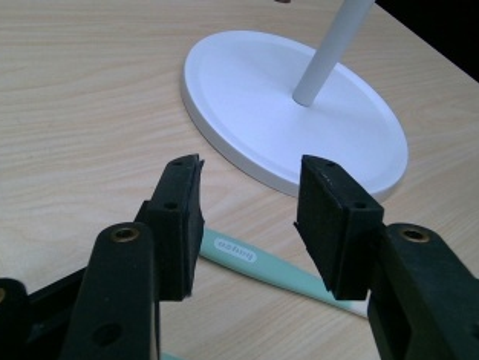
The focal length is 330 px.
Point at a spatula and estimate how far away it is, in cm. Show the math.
Pixel: (265, 265)
Opposite edges: (279, 287), (289, 263)
Size in pixels = √((289 − 279)² + (287 − 263)²) = 26 px
True size ≈ 1.4 cm
Depth = focal length × true size ÷ size in pixels = 330 × 1.4 ÷ 26 = 17.8 cm
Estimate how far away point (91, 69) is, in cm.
24.7
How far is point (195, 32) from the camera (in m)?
0.33
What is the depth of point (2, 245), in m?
0.15
